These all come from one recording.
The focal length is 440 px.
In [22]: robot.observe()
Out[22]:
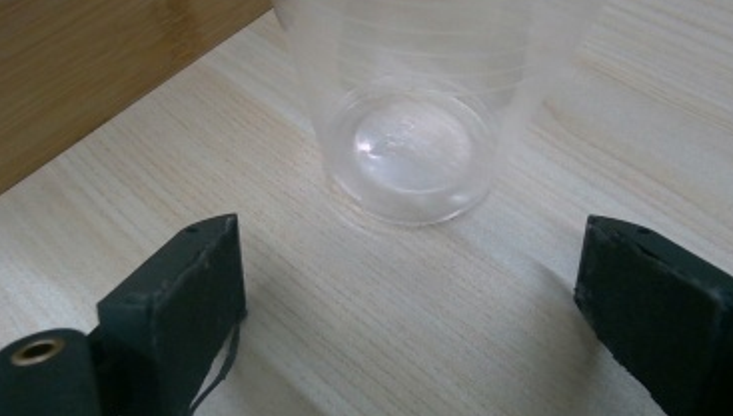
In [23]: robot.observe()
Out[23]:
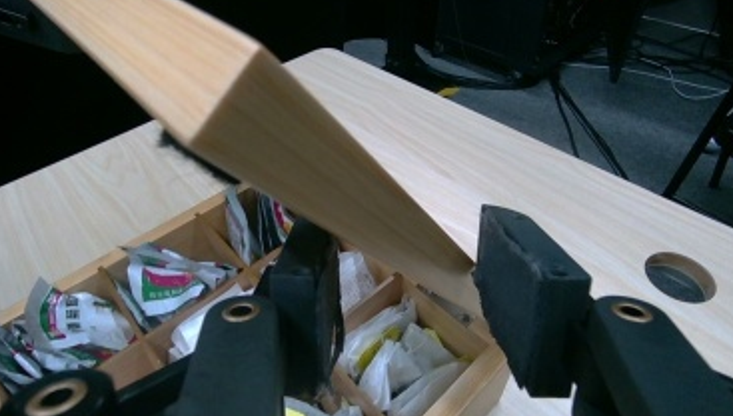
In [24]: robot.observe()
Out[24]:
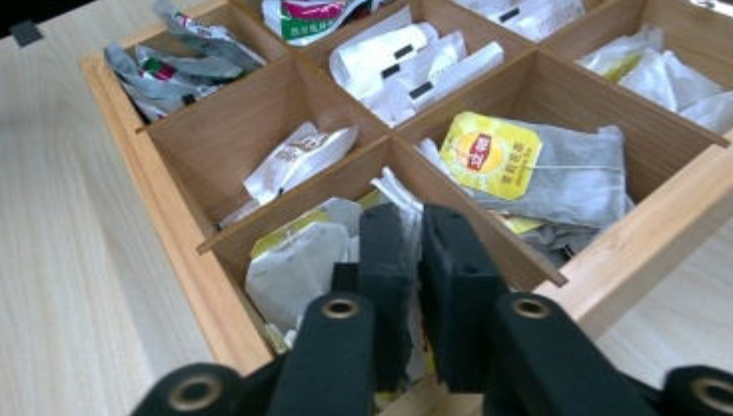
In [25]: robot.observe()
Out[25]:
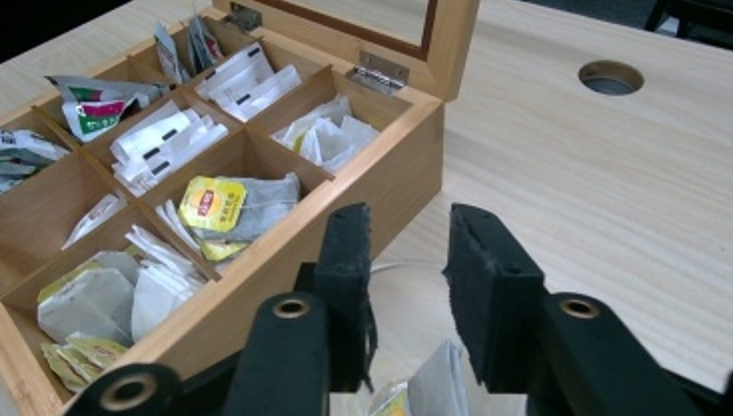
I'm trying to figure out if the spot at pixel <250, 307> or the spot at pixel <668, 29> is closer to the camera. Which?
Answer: the spot at pixel <250, 307>
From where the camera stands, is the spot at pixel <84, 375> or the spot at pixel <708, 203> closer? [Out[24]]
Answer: the spot at pixel <708, 203>
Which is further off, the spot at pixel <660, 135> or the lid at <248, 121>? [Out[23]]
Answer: the spot at pixel <660, 135>
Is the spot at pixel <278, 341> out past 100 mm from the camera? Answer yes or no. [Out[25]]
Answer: no
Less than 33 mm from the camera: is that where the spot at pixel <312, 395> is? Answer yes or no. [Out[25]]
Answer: no
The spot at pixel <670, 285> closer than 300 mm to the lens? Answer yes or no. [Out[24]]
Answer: yes
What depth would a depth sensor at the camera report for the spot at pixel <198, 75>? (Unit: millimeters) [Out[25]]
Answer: 284 mm
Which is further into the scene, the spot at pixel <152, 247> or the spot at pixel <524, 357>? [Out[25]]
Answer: the spot at pixel <152, 247>
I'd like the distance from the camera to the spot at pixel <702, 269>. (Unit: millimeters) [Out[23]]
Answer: 348 mm
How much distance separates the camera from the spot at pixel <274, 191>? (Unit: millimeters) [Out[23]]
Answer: 56 mm
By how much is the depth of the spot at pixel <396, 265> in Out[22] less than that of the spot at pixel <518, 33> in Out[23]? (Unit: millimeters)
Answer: 1486 mm
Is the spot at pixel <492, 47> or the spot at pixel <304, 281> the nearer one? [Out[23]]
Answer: the spot at pixel <304, 281>
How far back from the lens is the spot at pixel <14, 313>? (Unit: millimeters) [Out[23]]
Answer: 263 mm
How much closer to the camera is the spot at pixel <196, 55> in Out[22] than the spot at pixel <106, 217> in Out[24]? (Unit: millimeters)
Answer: 105 mm
